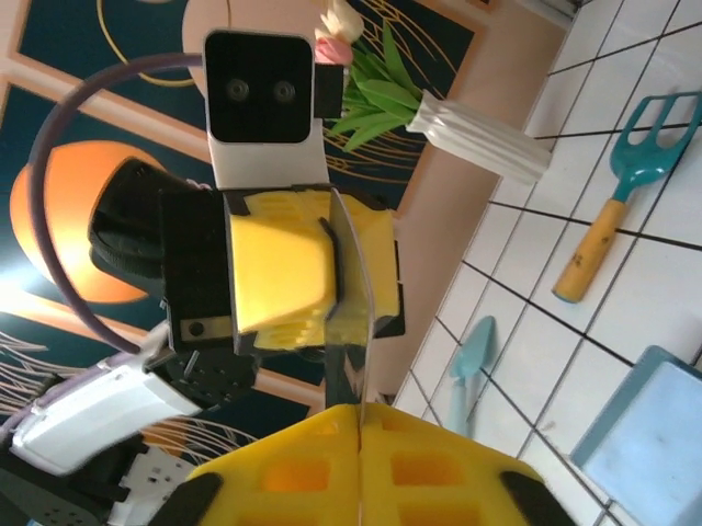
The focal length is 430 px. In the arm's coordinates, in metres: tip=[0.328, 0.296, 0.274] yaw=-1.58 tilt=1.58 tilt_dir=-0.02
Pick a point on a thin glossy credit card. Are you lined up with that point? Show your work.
Thin glossy credit card: pixel (351, 296)
Where the gripper would land if lowered vertically: right of the picture
Error right in the picture: about 0.019 m (measured in the arm's xy plane; from this camera angle, the point appears left of the landing spot)
Error up in the picture: about 0.019 m
Picture right, in the arm's axes = (cos(yaw), sin(yaw)) = (cos(-1.58), sin(-1.58)) = (-0.009, -1.000)
Picture up, in the arm's axes = (-sin(yaw), cos(yaw)) = (1.000, -0.009)
Move = error right * picture right + error up * picture up = 0.019 * (-0.009, -1.000) + 0.019 * (1.000, -0.009) = (0.019, -0.019) m
Target = tip + move = (0.328, 0.296) + (0.019, -0.019) = (0.347, 0.277) m
Distance to move = sqrt(0.019^2 + (-0.019)^2) = 0.027 m
Lined up (within 0.02 m)? 0.027 >= 0.02, so no
